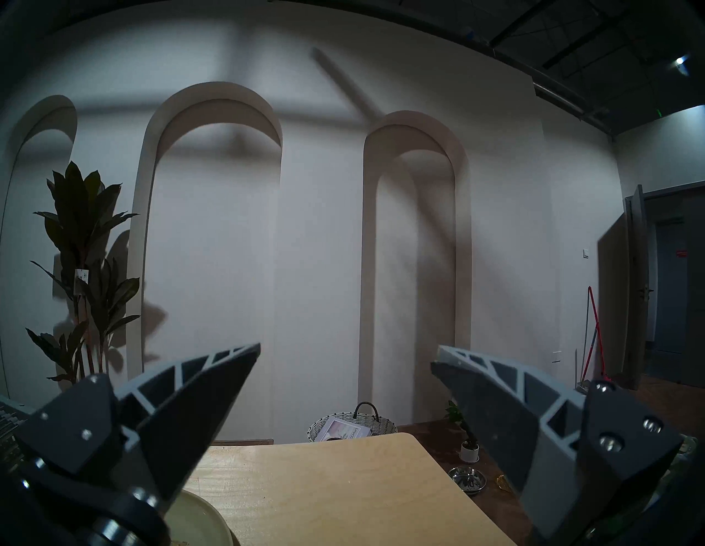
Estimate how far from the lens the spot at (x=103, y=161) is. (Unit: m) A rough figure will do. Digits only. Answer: 1.2
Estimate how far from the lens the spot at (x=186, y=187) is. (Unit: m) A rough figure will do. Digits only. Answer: 1.5
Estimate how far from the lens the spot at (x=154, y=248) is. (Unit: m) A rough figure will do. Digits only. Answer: 1.5
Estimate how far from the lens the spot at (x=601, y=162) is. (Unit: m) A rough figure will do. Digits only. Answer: 2.6
